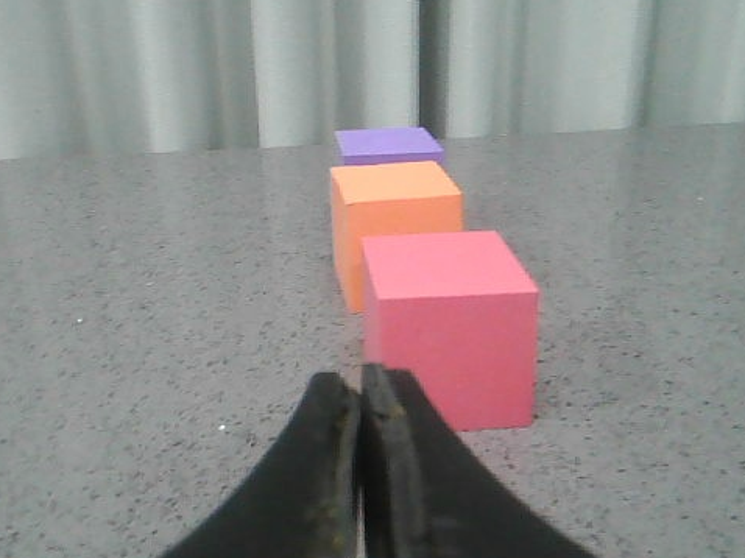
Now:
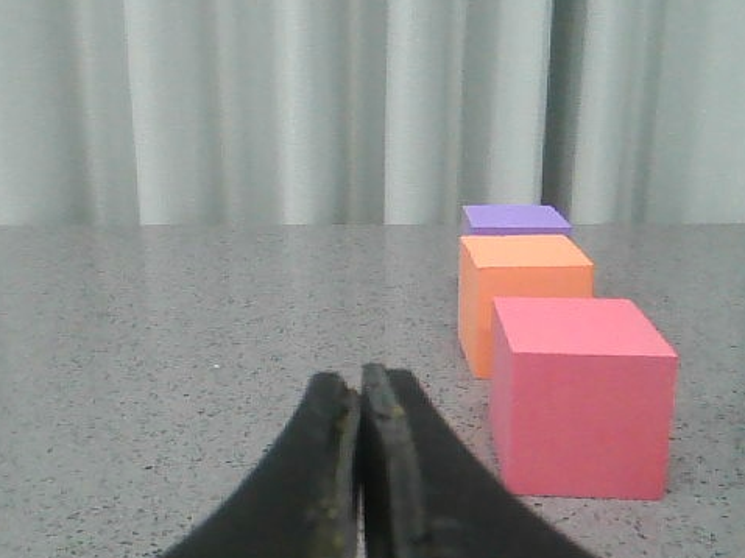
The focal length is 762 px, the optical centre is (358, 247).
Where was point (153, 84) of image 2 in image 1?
out of view
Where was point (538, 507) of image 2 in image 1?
hidden
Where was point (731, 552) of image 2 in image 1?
[594, 474]
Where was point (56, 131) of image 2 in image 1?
out of view
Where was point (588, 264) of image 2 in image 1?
[457, 193]
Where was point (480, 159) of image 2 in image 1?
[355, 75]
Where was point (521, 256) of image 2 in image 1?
[392, 187]
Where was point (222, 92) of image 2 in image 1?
[69, 9]
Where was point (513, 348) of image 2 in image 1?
[380, 295]
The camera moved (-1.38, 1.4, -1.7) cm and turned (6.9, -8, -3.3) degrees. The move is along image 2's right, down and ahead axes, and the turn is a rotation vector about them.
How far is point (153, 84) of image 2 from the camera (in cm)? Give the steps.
Match in image 1: out of view, so can't triangulate
Depth by eye: about 69.2 cm
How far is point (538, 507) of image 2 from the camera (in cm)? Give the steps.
Match in image 1: hidden, so can't triangulate
Depth by eye: about 29.2 cm
